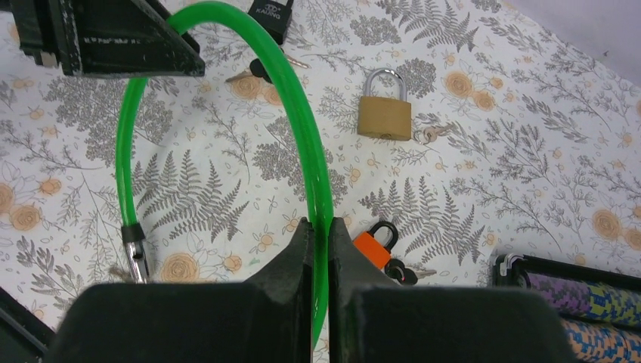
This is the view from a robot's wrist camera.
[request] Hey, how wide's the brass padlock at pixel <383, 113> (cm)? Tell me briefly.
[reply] The real-world width of the brass padlock at pixel <383, 113> is close to 6.5 cm.
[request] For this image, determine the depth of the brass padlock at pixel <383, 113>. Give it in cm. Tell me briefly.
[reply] The brass padlock at pixel <383, 113> has a depth from the camera of 41.0 cm.
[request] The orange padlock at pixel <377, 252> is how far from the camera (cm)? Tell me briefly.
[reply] The orange padlock at pixel <377, 252> is at a depth of 35.8 cm.
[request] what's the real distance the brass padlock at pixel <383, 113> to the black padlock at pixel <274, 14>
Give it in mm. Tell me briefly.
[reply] Straight-line distance, the brass padlock at pixel <383, 113> to the black padlock at pixel <274, 14>: 190 mm.
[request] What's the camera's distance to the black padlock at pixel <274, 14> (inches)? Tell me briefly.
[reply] The distance from the camera to the black padlock at pixel <274, 14> is 16.5 in.
